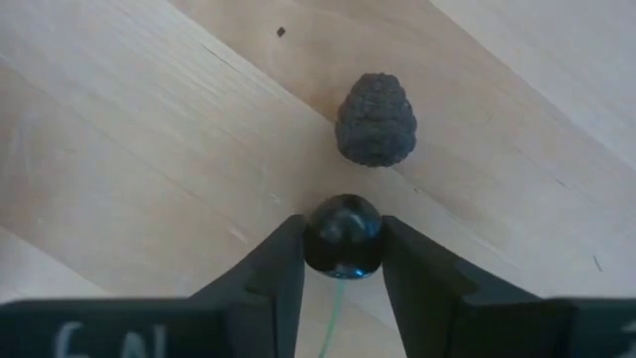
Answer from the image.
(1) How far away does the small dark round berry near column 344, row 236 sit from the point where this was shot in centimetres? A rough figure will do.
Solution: Somewhere near 9 cm.
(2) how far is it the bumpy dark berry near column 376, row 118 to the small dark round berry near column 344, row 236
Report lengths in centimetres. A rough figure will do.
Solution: About 3 cm.
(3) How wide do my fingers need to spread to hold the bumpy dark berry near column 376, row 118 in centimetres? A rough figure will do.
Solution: About 2 cm, judging by the image.
